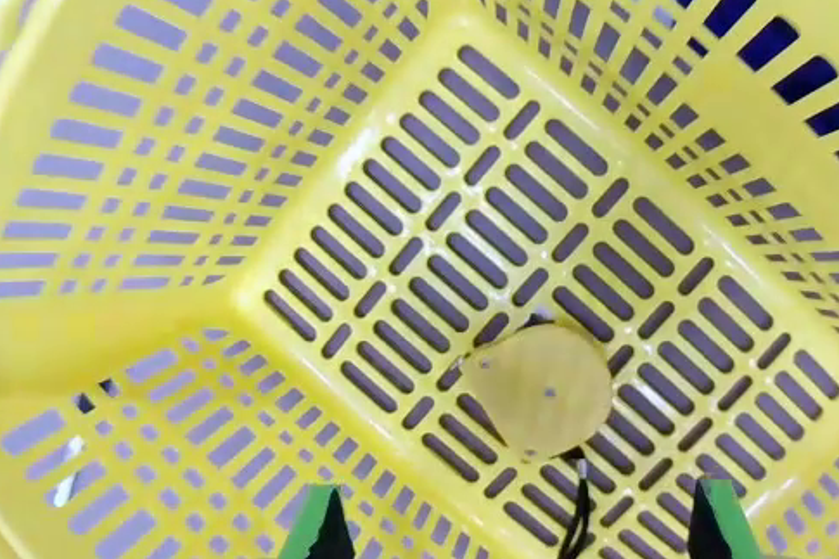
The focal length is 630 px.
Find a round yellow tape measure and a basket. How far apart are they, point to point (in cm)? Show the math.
Round yellow tape measure: pixel (537, 386), depth ~ 27.2 cm
Basket: pixel (165, 180), depth ~ 19.4 cm
Gap across the image ~ 15.4 cm
Depth gap = 27.2 - 19.4 = 7.8 cm
Distance = sqrt(gap across the image**2 + depth gap**2) = sqrt(15.4**2 + 7.8**2) = 17.3 cm
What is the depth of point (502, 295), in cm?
28.8
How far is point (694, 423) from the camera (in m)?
0.29
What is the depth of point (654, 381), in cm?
29.2
